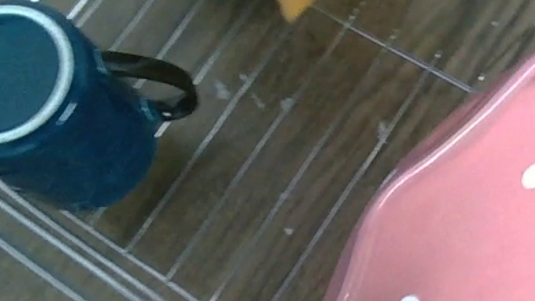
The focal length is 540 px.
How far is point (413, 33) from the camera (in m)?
0.361
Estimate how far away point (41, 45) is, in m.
0.244
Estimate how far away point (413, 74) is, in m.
0.354
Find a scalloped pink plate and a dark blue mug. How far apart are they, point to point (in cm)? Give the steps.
Scalloped pink plate: pixel (501, 285), depth ≈ 15.3 cm
Dark blue mug: pixel (21, 97), depth ≈ 24.0 cm
Difference in the image plane ≈ 20.6 cm
Depth difference = 24.0 − 15.3 = 8.7 cm
Distance = √(difference in the image plane² + depth difference²) = √(20.6² + 8.7²) = 22.4 cm
